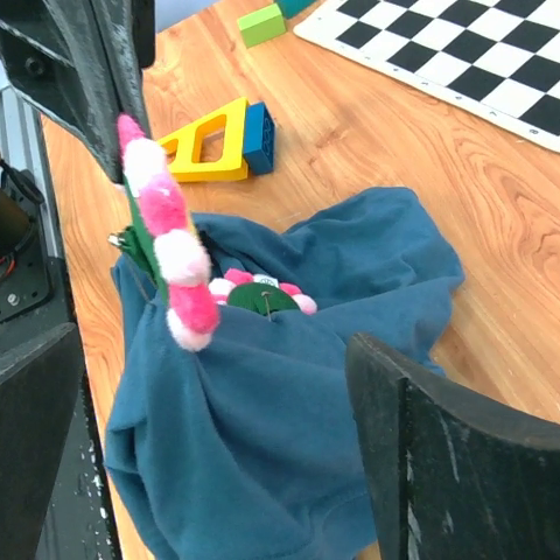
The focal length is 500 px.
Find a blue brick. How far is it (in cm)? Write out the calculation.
Position in the image: (259, 127)
Edges: (259, 103), (259, 174)
Size in pixels = 174 - 103 = 71 px
Real size ≈ 7.1 cm
Distance = focal length · real size / size in pixels = 500 · 7.1 / 71 = 50.0 cm
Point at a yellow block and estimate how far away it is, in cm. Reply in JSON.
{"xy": [190, 169], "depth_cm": 47.6}
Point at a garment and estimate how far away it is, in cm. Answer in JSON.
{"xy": [249, 443], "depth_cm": 22.4}
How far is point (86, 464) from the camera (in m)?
0.380
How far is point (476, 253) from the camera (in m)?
0.372
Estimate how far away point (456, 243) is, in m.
0.380
